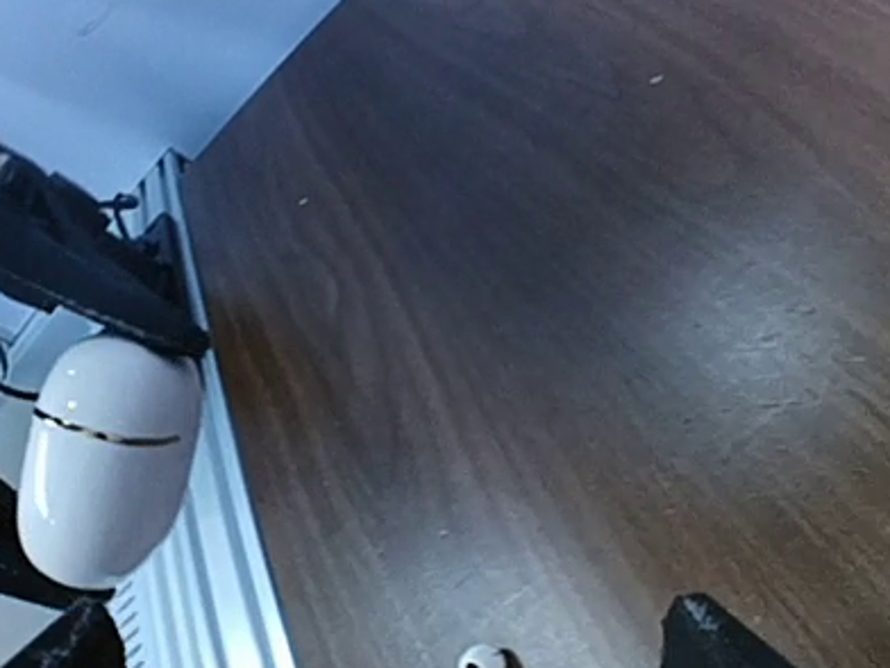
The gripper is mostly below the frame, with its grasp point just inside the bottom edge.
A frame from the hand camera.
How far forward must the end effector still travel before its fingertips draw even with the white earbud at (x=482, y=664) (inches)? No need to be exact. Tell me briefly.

Close to 4 in.

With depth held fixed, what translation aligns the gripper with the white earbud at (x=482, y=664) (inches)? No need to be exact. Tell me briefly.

I'd say 1 in to the right and 6 in down.

